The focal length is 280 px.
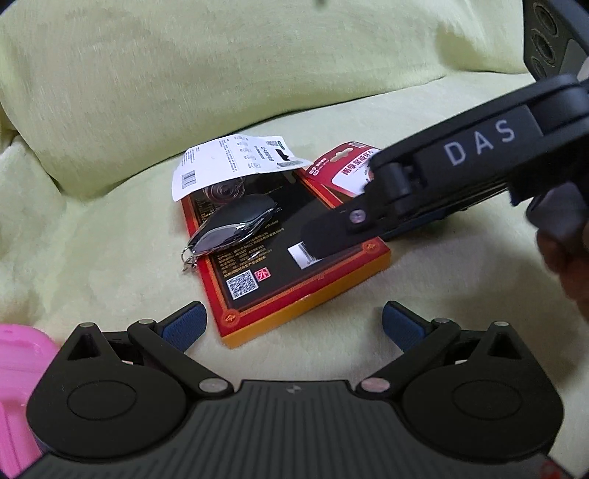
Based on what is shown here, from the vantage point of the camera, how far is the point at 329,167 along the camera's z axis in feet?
0.740

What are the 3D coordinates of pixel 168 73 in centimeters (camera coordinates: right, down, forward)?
(-15.5, -20.2, 26.5)

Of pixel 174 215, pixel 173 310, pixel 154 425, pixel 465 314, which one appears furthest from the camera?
pixel 174 215

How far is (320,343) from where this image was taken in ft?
0.485

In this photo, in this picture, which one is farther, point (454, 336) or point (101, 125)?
point (101, 125)

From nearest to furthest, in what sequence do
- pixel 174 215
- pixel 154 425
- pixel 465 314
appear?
1. pixel 154 425
2. pixel 465 314
3. pixel 174 215

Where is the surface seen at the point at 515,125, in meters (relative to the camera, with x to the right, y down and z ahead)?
(0.064, -0.033, 0.056)

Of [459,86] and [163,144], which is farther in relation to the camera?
[459,86]

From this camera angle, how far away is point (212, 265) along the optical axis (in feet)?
0.580

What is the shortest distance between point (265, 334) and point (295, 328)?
1.8cm

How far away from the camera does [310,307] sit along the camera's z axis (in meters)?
0.159

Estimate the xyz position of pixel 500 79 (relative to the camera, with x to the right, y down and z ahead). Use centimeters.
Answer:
(50.1, -39.4, 45.2)

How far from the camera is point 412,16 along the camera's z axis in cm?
33.8

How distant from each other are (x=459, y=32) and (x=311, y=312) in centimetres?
64.3

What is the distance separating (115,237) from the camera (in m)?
0.255

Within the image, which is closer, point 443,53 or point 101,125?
point 101,125

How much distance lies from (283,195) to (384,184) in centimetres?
13.8

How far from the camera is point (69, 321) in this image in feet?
0.602

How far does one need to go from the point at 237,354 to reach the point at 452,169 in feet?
0.466

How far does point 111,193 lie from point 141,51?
20.8cm

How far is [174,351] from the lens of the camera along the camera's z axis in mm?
74

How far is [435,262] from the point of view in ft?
0.561

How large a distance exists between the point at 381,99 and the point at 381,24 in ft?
0.450
